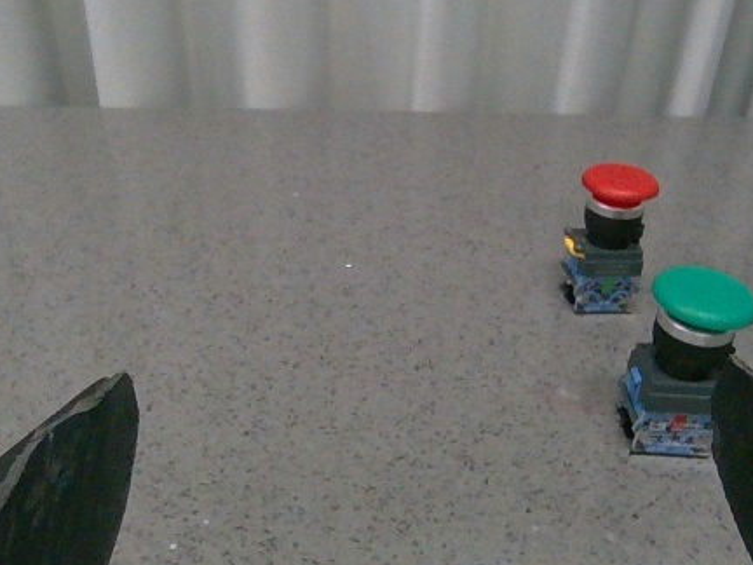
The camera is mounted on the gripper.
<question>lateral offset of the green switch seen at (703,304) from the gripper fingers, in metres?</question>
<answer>right: 0.126</answer>
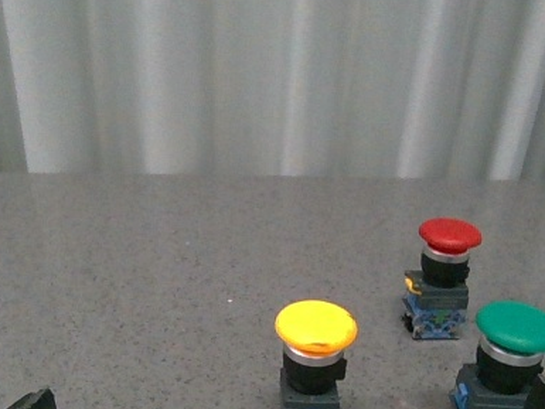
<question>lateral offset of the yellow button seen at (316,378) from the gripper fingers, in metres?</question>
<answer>right: 0.032</answer>
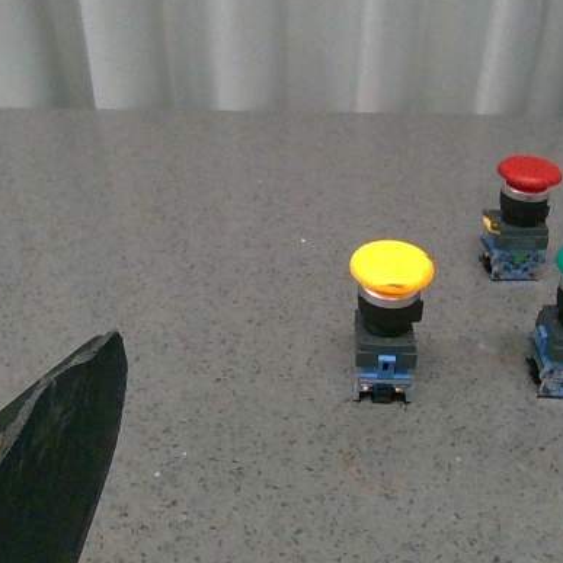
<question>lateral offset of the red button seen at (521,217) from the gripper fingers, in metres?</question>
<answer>right: 0.128</answer>
